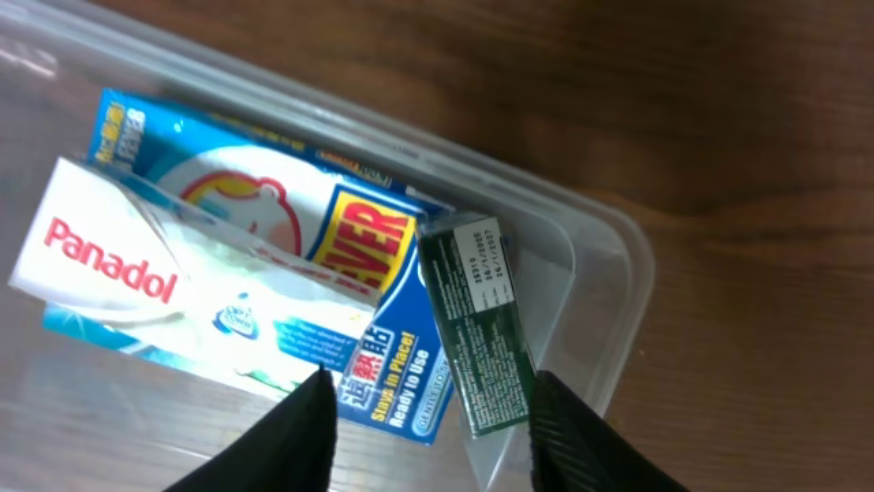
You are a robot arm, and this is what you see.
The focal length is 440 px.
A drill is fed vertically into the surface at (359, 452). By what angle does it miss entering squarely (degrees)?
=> 0 deg
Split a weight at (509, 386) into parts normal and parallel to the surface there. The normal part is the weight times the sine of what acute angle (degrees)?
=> 89 deg
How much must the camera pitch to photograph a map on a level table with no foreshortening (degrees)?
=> 9 deg
